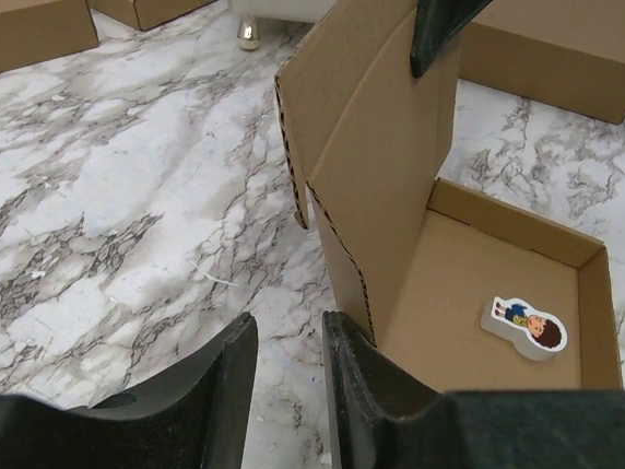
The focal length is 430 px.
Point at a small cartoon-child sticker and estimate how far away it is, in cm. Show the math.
Position in the image: (537, 332)
Edges: (516, 347), (535, 308)
Size in the image = √((535 - 516)² + (347 - 308)²) = 43 px
True size ≈ 2.8 cm
Depth = focal length × true size / size in the image = 430 × 2.8 / 43 = 28.0 cm
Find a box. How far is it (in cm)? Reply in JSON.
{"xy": [420, 250], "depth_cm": 31.5}
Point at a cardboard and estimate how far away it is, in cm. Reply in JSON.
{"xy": [577, 55], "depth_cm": 42.3}
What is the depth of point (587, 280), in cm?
31.0
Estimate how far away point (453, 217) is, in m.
0.339
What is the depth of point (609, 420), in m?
0.032
